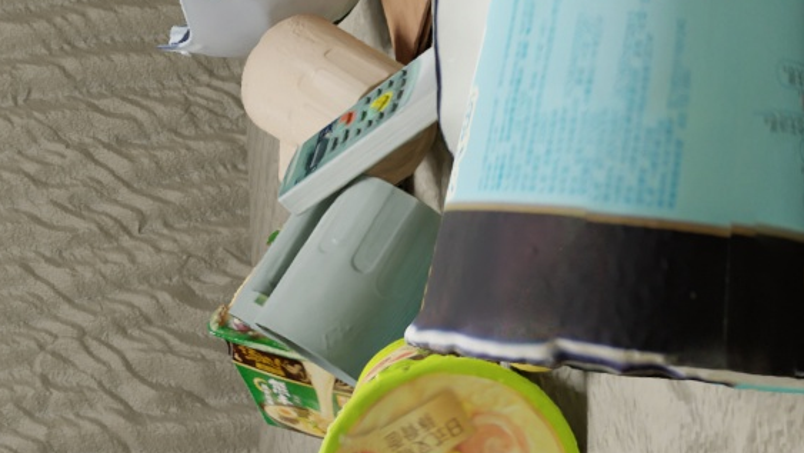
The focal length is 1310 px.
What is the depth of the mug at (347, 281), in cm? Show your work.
Opposite edges: (397, 187), (295, 354)
Real size ≈ 11.3 cm
Size in the image = √((397 - 295)² + (354 - 187)²) = 196 px
Depth = focal length × real size / size in the image = 1310 × 11.3 / 196 = 75.5 cm
